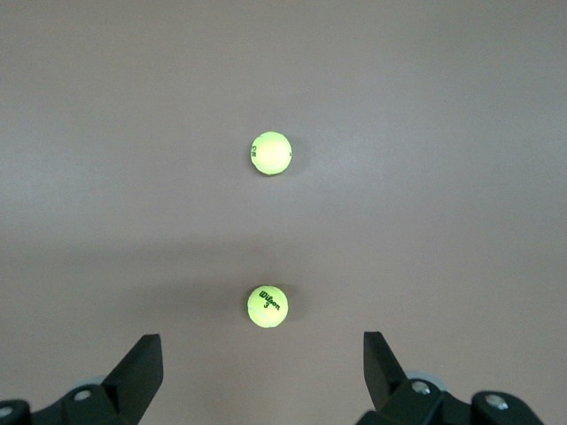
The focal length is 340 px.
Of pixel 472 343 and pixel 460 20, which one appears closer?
pixel 460 20

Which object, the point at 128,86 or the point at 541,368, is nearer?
the point at 128,86

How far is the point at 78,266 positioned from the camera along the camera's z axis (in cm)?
60.3

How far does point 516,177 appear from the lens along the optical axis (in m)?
0.59

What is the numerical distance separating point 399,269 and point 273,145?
30.9 cm

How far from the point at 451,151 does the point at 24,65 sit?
0.75 m

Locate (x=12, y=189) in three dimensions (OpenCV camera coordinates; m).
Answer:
(-0.476, -0.042, 0.592)

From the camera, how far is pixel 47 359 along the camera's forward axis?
613mm

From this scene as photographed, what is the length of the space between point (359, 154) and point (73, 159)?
49.6 centimetres

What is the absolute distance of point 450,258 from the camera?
1.984 ft

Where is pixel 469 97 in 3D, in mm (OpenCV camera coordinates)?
(316, -200, 586)

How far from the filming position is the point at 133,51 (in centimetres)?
57.8

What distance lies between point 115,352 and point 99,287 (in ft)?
0.40

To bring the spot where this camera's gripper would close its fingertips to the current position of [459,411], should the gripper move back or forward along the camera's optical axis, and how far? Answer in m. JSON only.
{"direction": "back", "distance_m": 0.064}

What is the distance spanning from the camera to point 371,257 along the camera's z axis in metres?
0.60

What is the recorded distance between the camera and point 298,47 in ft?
1.90

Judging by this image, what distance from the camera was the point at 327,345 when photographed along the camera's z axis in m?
0.61

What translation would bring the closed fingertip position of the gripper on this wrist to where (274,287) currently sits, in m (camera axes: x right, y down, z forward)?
(-0.008, 0.063, 0.411)

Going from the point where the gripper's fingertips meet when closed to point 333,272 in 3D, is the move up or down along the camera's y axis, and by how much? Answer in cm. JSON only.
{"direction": "down", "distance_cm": 4.3}

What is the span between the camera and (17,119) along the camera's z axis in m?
0.58

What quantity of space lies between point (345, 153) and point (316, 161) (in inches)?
2.06

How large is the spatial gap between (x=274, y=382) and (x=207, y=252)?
0.27m

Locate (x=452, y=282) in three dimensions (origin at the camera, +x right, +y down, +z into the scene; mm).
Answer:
(297, 123, 608)

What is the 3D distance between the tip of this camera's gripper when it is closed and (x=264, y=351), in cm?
48.9
